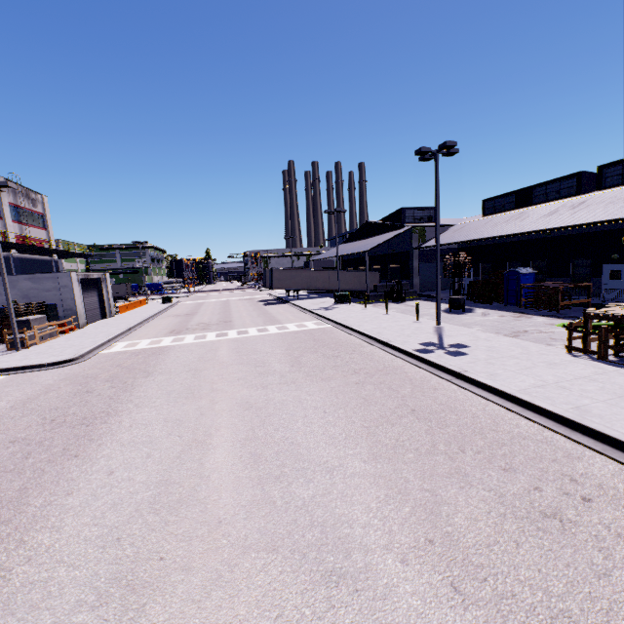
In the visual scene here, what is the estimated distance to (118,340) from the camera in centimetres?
2180

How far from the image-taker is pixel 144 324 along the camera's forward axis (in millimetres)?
28938

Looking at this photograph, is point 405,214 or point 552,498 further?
point 405,214

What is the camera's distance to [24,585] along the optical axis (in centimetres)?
432

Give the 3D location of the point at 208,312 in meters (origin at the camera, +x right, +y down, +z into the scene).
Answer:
(-11.76, 0.06, 35.34)

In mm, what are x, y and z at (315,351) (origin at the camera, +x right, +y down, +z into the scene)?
(170, 1971, 15570)

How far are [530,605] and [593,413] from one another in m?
5.58

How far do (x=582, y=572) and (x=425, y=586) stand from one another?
2027 mm

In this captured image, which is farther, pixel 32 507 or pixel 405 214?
pixel 405 214

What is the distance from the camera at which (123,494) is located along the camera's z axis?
237 inches

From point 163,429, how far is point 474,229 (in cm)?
3173

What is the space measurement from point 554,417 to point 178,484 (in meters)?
8.66

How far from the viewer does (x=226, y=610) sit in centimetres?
382

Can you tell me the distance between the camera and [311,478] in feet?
20.1

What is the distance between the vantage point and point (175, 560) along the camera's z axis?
14.9 feet

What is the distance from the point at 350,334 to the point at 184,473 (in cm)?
1339

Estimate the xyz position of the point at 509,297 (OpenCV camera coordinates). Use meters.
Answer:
(15.73, -1.13, 24.86)

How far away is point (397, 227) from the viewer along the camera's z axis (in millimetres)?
38875

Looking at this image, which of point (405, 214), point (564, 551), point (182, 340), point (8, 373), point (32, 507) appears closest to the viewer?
point (564, 551)

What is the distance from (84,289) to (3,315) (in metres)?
6.02

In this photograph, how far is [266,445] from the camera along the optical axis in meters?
7.42

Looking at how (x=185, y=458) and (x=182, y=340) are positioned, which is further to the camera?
(x=182, y=340)

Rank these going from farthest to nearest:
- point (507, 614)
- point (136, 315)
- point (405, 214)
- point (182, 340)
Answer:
1. point (405, 214)
2. point (136, 315)
3. point (182, 340)
4. point (507, 614)
